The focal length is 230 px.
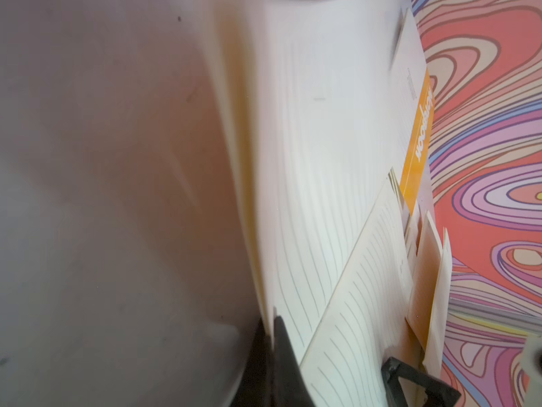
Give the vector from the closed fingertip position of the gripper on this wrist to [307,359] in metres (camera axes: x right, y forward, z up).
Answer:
(0.020, 0.024, -0.027)

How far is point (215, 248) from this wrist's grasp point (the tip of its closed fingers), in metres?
0.043

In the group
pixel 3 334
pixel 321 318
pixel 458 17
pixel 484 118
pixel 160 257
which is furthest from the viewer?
pixel 484 118

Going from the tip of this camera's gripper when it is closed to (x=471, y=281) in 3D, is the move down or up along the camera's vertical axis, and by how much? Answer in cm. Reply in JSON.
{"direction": "down", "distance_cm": 17.5}

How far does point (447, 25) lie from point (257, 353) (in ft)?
1.712

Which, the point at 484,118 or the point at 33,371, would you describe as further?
the point at 484,118

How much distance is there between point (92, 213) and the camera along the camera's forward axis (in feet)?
0.172

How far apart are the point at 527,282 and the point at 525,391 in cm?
26.6

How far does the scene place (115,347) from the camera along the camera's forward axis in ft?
0.184

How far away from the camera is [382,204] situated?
203 millimetres

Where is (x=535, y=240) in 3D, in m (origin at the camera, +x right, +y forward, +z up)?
(0.616, 0.536, -0.081)

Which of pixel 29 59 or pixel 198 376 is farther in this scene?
pixel 198 376

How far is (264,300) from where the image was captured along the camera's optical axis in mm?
96

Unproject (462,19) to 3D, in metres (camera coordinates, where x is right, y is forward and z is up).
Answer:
(0.302, 0.357, 0.273)

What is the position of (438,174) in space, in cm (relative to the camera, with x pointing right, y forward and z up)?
(39.3, 53.5, 6.5)

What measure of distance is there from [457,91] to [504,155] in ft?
0.533

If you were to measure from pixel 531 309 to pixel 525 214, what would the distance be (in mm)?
362

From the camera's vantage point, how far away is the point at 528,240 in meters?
0.544

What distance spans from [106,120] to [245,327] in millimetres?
78

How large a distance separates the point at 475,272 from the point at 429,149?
1.410ft

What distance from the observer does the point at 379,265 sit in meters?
0.198

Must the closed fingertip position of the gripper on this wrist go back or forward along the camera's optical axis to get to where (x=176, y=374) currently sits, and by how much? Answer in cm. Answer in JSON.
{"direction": "back", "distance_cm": 2.8}

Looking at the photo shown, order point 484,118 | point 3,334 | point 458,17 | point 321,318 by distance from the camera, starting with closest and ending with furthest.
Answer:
point 3,334 → point 321,318 → point 458,17 → point 484,118

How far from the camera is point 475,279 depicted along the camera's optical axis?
696 millimetres

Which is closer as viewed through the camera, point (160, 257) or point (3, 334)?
point (3, 334)

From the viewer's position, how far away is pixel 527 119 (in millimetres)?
401

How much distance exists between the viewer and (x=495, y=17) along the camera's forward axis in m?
0.342
